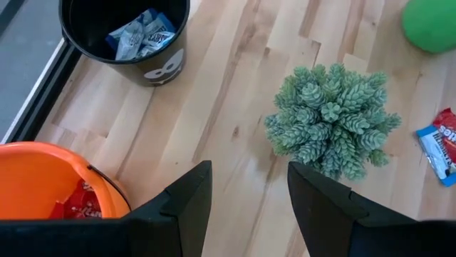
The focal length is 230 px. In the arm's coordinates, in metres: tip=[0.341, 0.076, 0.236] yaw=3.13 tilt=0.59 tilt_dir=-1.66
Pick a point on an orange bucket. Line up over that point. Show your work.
Orange bucket: pixel (43, 170)
Where the gripper would land: (229, 181)
Error right in the picture ≈ -0.209 m
Error up in the picture ≈ 0.010 m
Picture right, in the arm's axes = (cos(yaw), sin(yaw)) = (cos(3.13), sin(3.13)) = (-1.000, 0.012)
Picture up, in the arm's axes = (-sin(yaw), cos(yaw)) = (-0.012, -1.000)
Move = error right × picture right + error up × picture up = -0.209 × (-1.000, 0.012) + 0.010 × (-0.012, -1.000) = (0.209, -0.013) m
New position = tip + move = (0.341, 0.076) + (0.209, -0.013) = (0.550, 0.063) m
Distance to move = √(0.209² + (-0.013)²) = 0.209 m
Already lined up (within 0.02 m)? 0.209 ≥ 0.02, so no
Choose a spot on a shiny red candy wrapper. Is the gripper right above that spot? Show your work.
Shiny red candy wrapper: pixel (80, 207)
Where the gripper would land: (229, 181)
Error right in the picture ≈ -0.189 m
Error up in the picture ≈ -0.033 m
Picture right, in the arm's axes = (cos(yaw), sin(yaw)) = (cos(3.13), sin(3.13)) = (-1.000, 0.012)
Picture up, in the arm's axes = (-sin(yaw), cos(yaw)) = (-0.012, -1.000)
Move = error right × picture right + error up × picture up = -0.189 × (-1.000, 0.012) + (-0.033) × (-0.012, -1.000) = (0.189, 0.031) m
New position = tip + move = (0.341, 0.076) + (0.189, 0.031) = (0.530, 0.107) m
Distance to move = √(0.189² + 0.031²) = 0.192 m
Lined up (within 0.02 m)? 0.192 ≥ 0.02, so no
